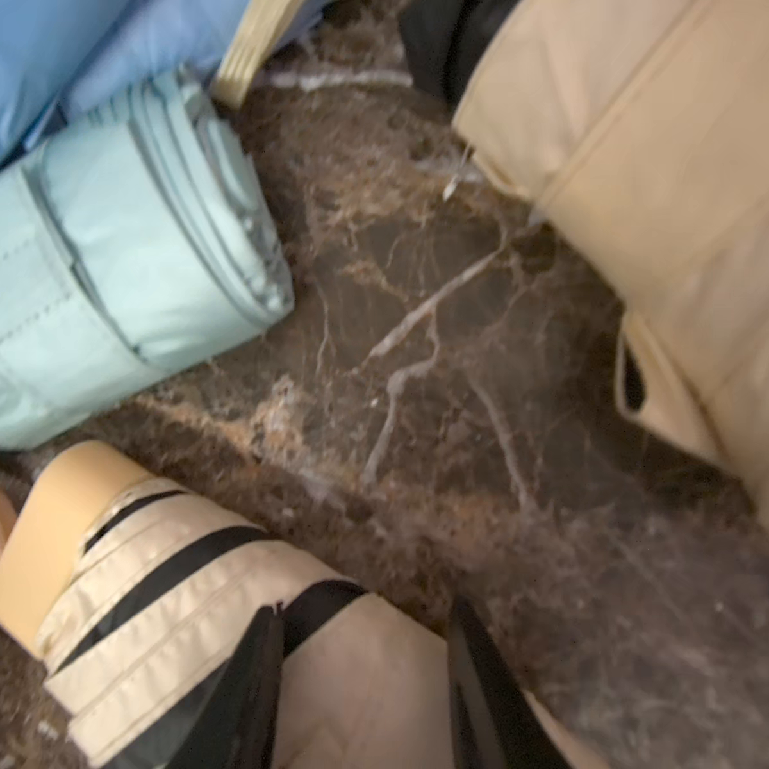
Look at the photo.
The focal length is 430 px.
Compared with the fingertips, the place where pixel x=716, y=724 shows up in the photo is lower.
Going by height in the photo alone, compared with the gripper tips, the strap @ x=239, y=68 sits higher.
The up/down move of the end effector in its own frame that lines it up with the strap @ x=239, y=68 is 10.7 cm up.
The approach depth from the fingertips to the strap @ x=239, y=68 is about 7.4 cm.
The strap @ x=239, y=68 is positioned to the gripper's left.
